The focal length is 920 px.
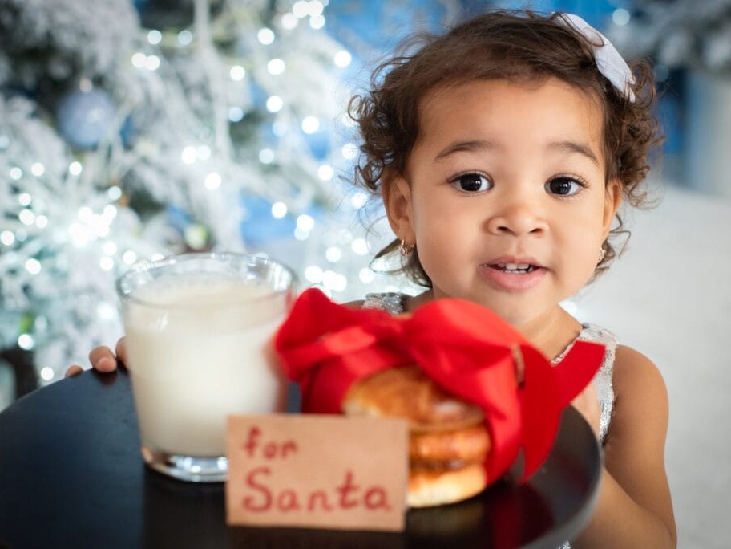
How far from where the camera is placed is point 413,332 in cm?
69

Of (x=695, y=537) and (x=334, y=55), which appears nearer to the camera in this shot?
(x=695, y=537)

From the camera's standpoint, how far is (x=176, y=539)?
2.05ft

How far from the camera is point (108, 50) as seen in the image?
6.89ft

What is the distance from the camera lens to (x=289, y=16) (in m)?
2.64

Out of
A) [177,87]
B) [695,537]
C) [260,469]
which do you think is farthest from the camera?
[177,87]

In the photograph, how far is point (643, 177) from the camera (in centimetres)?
143

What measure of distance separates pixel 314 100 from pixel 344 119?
5.7 inches

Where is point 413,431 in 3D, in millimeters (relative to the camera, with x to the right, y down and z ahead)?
(34, 109, 644)

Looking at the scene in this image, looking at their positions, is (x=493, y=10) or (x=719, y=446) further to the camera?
(x=719, y=446)

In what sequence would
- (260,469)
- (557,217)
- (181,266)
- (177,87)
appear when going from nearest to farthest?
(260,469)
(181,266)
(557,217)
(177,87)

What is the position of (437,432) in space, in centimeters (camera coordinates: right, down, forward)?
(5, 11, 65)

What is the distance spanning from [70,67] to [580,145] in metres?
1.42

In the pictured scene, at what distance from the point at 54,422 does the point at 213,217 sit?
174cm

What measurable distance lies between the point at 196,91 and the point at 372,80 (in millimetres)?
1116

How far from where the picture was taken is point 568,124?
3.59ft

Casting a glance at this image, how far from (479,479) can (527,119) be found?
0.54 meters

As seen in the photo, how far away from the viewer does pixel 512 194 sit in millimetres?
1058

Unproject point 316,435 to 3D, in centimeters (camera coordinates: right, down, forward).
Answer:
(-3, 11, 61)

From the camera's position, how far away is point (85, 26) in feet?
6.71

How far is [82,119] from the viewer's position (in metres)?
2.20

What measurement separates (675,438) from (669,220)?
190 cm

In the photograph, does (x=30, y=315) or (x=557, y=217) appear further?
(x=30, y=315)
